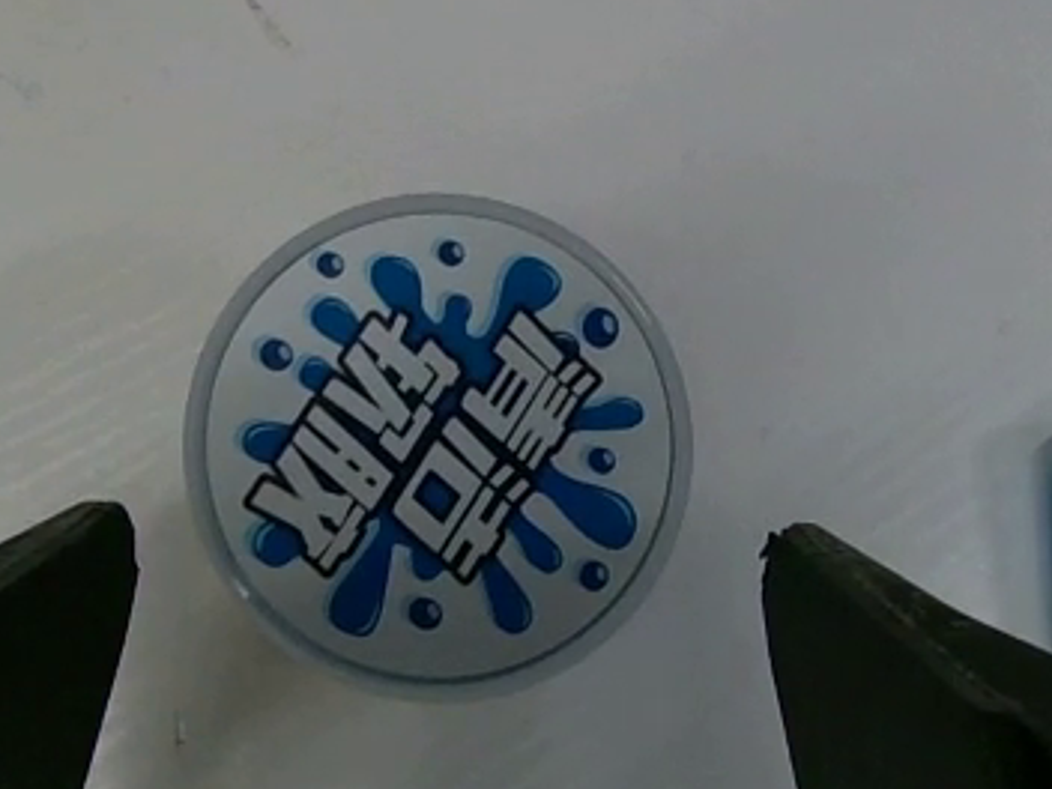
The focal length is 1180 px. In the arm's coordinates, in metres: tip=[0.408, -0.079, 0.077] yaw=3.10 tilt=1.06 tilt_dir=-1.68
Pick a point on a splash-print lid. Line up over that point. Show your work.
Splash-print lid: pixel (440, 413)
Going straight down, the gripper lands at: (442, 542)
Error right in the picture ≈ -0.001 m
Error up in the picture ≈ 0.015 m
Picture right, in the arm's axes = (cos(yaw), sin(yaw)) = (cos(3.10), sin(3.10)) = (-0.999, 0.042)
Picture up, in the arm's axes = (-sin(yaw), cos(yaw)) = (-0.042, -0.999)
Move = error right · picture right + error up · picture up = -0.001 · (-0.999, 0.042) + 0.015 · (-0.042, -0.999) = (0.000, -0.015) m
Goal = tip + move = (0.408, -0.079) + (0.000, -0.015) = (0.408, -0.094) m
Length of the move = √(0.000² + (-0.015)²) = 0.015 m
Lined up to begin with (within 0.02 m)? 0.015 < 0.02, so yes
